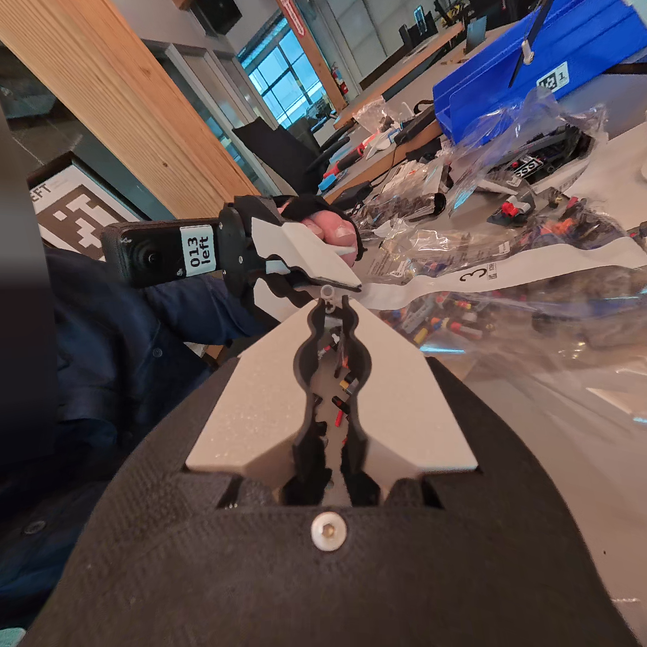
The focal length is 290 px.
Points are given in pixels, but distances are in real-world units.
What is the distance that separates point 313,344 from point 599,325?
0.724ft

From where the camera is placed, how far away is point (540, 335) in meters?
0.222

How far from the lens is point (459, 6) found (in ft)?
15.279

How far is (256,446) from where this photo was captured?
6.7 cm

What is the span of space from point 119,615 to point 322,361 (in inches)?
13.21

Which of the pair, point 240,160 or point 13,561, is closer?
point 13,561

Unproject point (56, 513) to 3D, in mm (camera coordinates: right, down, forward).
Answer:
(-256, 182, 286)

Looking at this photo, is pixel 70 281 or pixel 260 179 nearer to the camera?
pixel 70 281

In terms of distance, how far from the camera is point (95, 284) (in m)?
0.391

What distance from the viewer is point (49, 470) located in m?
0.303

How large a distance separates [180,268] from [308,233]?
4.72 inches

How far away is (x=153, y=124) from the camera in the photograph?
685mm

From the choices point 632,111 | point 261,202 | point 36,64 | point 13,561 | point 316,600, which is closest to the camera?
point 316,600

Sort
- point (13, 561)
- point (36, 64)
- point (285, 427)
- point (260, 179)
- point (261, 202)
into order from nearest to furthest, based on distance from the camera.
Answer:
point (285, 427)
point (261, 202)
point (13, 561)
point (36, 64)
point (260, 179)

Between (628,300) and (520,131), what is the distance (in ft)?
0.993

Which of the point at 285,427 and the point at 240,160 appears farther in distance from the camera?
the point at 240,160

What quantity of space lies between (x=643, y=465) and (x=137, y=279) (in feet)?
1.044

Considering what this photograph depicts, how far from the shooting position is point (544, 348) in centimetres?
21.3

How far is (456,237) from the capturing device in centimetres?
37.0

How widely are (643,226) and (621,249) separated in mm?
33

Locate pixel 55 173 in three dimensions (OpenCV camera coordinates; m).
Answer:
(-0.675, -0.379, 0.767)

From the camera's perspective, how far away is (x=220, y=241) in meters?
0.257

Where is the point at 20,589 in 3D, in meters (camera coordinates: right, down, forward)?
(-0.272, 0.239, 0.268)
